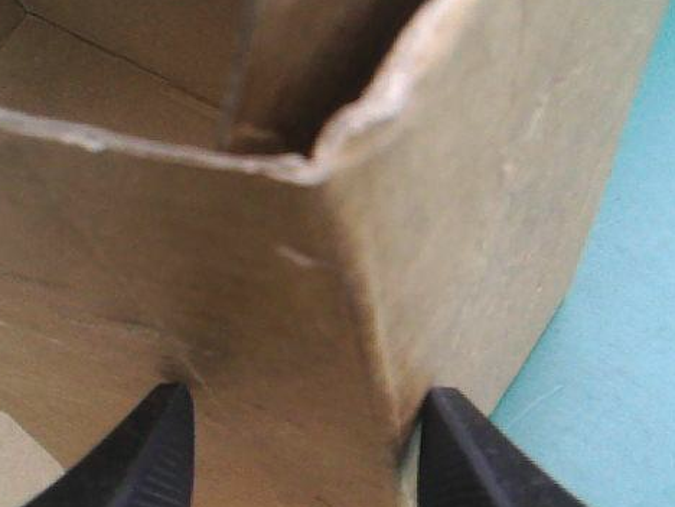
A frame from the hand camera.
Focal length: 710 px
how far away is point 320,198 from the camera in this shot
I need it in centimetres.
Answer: About 6.5 centimetres
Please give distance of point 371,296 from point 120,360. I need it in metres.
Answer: About 0.058 metres
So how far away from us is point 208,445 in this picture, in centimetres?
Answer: About 14.9 centimetres
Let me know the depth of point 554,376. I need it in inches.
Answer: About 9.5 inches
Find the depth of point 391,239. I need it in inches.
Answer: About 3.0 inches
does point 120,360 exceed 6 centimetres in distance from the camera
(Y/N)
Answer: Y
